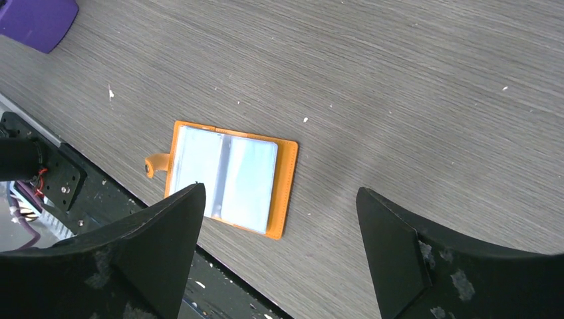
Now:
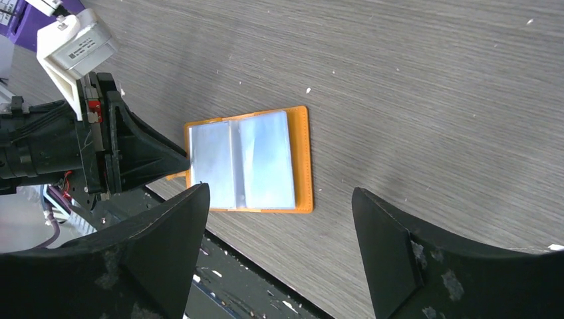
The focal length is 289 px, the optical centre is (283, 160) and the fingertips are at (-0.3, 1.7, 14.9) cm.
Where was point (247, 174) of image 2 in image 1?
[228, 188]
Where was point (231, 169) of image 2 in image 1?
[215, 179]
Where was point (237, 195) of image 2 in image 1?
[214, 204]
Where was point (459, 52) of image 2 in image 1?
[445, 105]
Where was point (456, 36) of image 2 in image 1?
[444, 91]
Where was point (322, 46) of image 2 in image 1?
[322, 80]
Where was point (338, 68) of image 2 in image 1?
[335, 103]
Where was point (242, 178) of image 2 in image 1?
[223, 189]
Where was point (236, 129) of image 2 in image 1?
[227, 143]
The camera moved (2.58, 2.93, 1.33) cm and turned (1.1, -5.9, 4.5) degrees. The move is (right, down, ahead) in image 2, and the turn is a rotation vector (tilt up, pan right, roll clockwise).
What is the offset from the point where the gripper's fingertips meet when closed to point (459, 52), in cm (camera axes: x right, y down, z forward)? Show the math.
In image 1: (445, 105)
Lens distortion: small
Without the rotation = (445, 105) rotated by (-1.1, 5.9, -4.5) degrees = (481, 93)
Shift in y = 93 - 52 = 41 px
Pixels from centre = 93 - 160 = -67 px
Depth = (focal length * move down - pixels from centre * move ahead) / shift = (289 * 2.93 - (-67) * 1.33) / 41 = (846.77 - (-89.11)) / 41 = 935.88 / 41 = 22.8 cm
Right of the camera: about 14.1 cm
Down from the camera: about -8.6 cm
Offset = (right, down, depth) - fingertips = (14.1, -8.6, 22.8) - (-0.3, 1.7, 14.9) = (14.4, -10.3, 7.9) cm
Between the fingers? no
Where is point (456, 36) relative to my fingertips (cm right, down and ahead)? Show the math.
In image 1: (444, 91)
Lens distortion: small
Without the rotation = (444, 91) rotated by (-1.1, 5.9, -4.5) degrees = (478, 78)
Shift in y = 78 - 36 = 42 px
Pixels from centre = 78 - 160 = -82 px
Depth = (focal length * move down - pixels from centre * move ahead) / shift = (289 * 2.93 - (-82) * 1.33) / 42 = (846.77 - (-109.06)) / 42 = 955.83 / 42 = 22.8 cm
Right of the camera: about 13.8 cm
Down from the camera: about -9.9 cm
Offset = (right, down, depth) - fingertips = (13.8, -9.9, 22.8) - (-0.3, 1.7, 14.9) = (14.1, -11.6, 7.9) cm
Between the fingers? no
